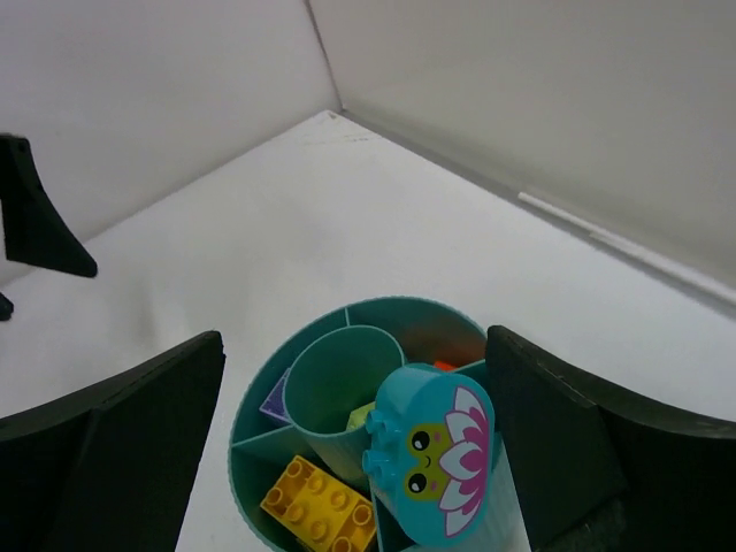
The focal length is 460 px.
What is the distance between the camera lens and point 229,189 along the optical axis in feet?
2.46

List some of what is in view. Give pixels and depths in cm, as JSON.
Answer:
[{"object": "yellow brick", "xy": [319, 503], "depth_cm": 22.2}]

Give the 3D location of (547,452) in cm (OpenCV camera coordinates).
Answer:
(3.9, 3.8, 9.8)

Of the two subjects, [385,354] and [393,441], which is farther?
[385,354]

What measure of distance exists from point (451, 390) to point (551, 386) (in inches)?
3.09

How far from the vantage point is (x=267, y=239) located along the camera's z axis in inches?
22.92

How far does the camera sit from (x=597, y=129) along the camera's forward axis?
0.35 m

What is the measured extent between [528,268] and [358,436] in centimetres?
25.5

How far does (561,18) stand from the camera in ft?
1.07

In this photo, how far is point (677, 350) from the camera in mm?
292

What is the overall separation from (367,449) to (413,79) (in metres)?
0.50

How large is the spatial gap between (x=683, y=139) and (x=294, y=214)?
17.21 inches

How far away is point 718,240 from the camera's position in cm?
31.9

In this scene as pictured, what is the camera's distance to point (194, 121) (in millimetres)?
804

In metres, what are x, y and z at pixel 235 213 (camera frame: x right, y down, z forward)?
(-0.201, -0.098, 0.674)

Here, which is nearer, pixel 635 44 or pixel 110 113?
pixel 635 44

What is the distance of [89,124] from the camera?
29.13 inches

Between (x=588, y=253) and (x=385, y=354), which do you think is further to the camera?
(x=588, y=253)
